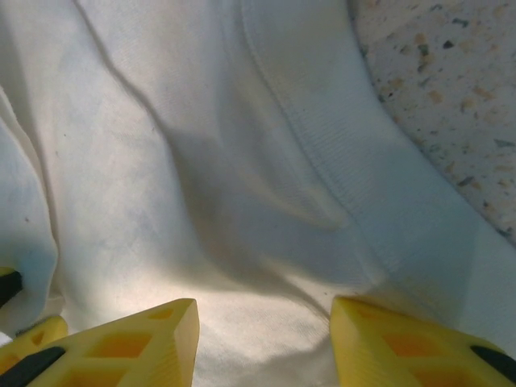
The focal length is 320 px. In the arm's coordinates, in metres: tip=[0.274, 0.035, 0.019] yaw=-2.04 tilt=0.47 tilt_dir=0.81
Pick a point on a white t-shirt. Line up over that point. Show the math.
White t-shirt: pixel (205, 151)
Spot straight below the gripper: (277, 294)
Error right in the image ≈ -0.024 m
Error up in the image ≈ 0.045 m
Image right, in the arm's axes = (cos(yaw), sin(yaw)) = (cos(-2.04), sin(-2.04)) = (-0.452, -0.892)
Image up, in the arm's axes = (-sin(yaw), cos(yaw)) = (0.892, -0.452)
Move = error right * image right + error up * image up = -0.024 * (-0.452, -0.892) + 0.045 * (0.892, -0.452) = (0.051, 0.001) m
Goal = tip + move = (0.274, 0.035) + (0.051, 0.001) = (0.325, 0.036) m
Distance to move = sqrt(0.051^2 + 0.001^2) = 0.051 m
Lined up already (within 0.02 m)? 0.051 >= 0.02, so no
